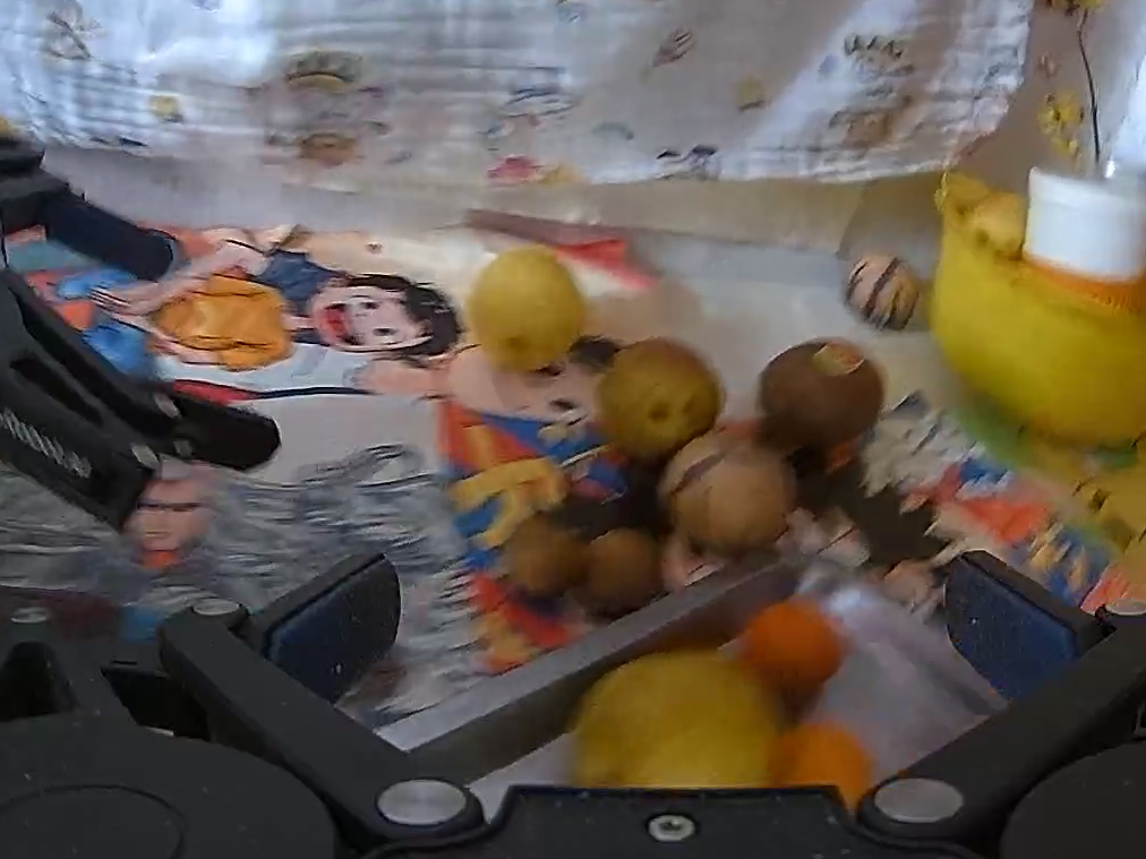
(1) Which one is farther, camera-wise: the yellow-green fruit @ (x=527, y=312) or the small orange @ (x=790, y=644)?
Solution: The yellow-green fruit
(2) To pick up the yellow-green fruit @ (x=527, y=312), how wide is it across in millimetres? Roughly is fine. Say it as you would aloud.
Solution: Fifty-three millimetres
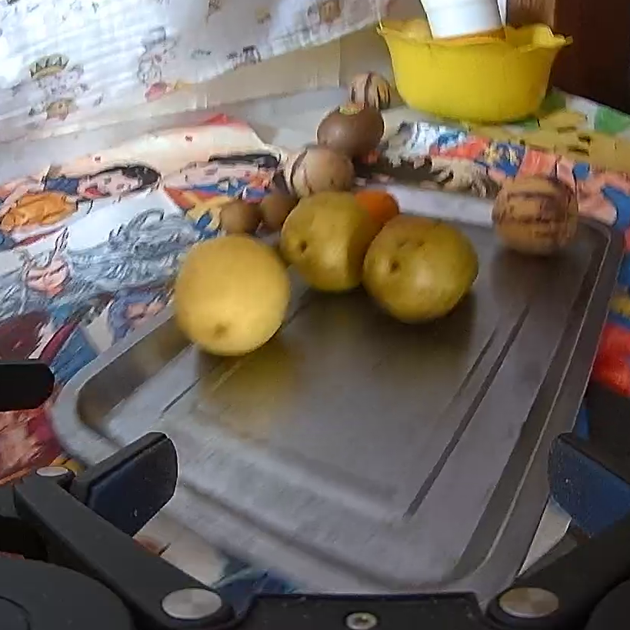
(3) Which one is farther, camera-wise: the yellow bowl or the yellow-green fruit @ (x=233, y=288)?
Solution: The yellow bowl
